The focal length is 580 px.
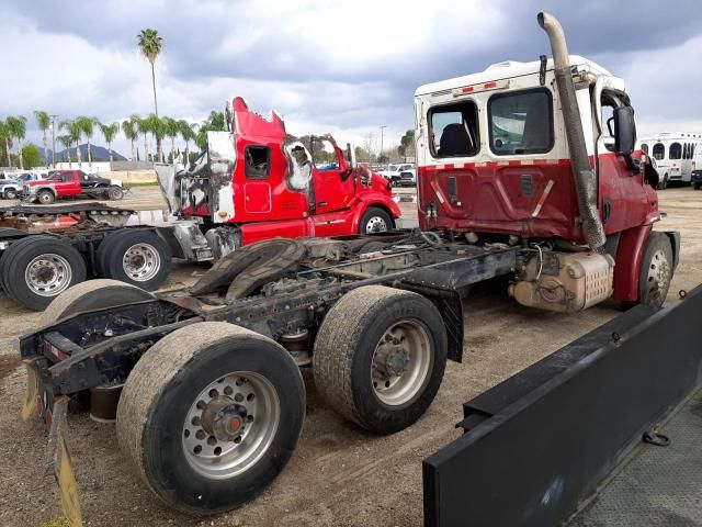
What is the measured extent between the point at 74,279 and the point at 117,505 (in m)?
5.63

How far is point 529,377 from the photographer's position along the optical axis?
2469 millimetres

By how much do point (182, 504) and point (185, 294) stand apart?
6.29ft

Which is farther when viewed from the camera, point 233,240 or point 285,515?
point 233,240

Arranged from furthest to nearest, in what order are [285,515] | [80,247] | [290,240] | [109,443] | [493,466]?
1. [80,247]
2. [290,240]
3. [109,443]
4. [285,515]
5. [493,466]

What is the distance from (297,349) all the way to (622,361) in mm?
2025

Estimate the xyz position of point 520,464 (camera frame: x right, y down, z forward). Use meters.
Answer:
(0.63, 0.75, 2.15)

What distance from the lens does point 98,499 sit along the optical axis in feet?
10.2

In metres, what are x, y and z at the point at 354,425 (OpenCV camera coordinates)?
(0.03, 1.07, 3.83)

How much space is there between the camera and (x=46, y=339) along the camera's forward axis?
11.3 ft

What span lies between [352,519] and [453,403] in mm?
1543

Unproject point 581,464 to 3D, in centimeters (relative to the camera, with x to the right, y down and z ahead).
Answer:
(102, 89, 254)

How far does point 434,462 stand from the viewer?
1.74 metres

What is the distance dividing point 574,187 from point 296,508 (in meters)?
3.86

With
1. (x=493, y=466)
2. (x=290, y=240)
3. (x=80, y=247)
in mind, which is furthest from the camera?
(x=80, y=247)

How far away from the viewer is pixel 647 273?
6184 millimetres

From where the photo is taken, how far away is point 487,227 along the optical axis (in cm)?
607

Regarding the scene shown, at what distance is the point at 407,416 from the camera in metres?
3.74

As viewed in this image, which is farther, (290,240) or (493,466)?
(290,240)

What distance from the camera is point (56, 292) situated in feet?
25.7

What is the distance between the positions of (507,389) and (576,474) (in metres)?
0.55

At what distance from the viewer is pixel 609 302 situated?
6898 mm

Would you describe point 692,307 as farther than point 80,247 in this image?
No
